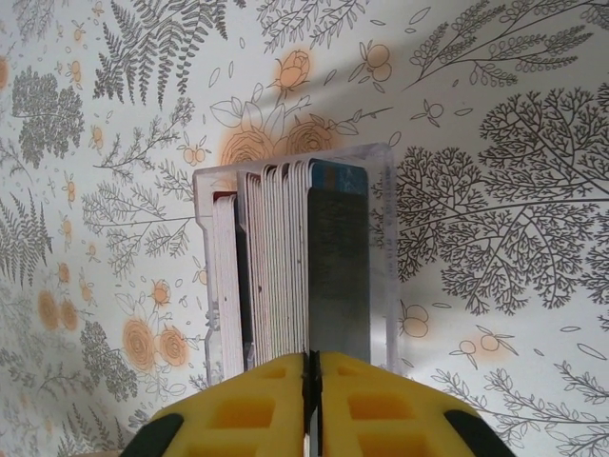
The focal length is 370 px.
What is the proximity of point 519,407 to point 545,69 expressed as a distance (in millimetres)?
129

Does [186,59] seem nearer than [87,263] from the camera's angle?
Yes

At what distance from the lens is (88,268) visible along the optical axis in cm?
31.2

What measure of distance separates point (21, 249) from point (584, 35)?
1.552ft

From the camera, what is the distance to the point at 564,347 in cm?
13.6

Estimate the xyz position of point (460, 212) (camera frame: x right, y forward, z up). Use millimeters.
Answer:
(62, 151, 6)

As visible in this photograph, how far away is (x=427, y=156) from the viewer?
156mm

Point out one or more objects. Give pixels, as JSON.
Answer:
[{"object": "clear rack", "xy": [390, 238]}]

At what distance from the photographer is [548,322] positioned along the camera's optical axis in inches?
5.44

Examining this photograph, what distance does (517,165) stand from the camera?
0.455 ft

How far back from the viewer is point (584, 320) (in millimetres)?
132

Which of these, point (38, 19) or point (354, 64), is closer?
point (354, 64)

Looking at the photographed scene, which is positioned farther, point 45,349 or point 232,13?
point 45,349

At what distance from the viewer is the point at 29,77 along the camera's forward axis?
1.094 feet

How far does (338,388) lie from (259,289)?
0.059 m

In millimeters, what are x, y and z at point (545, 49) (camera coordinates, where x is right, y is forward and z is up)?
(85, 130, 64)

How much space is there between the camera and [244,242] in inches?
5.05

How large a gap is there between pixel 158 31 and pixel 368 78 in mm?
154
